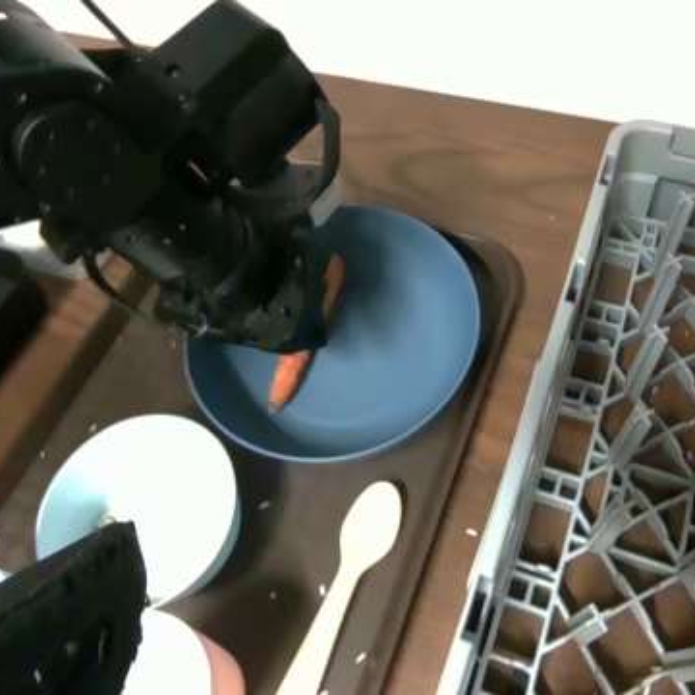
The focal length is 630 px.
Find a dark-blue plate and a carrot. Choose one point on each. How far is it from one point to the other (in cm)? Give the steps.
Dark-blue plate: at (389, 367), depth ≈ 45.6 cm
Carrot: at (280, 398), depth ≈ 44.2 cm
Gap in the image plane ≈ 7.8 cm
Depth gap = 45.6 - 44.2 = 1.4 cm
Total distance = sqrt(gap in the image plane^2 + depth gap^2) = sqrt(7.8^2 + 1.4^2) = 7.9 cm
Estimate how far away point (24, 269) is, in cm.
49.8
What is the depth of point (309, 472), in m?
0.422
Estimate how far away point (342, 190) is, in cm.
55.1
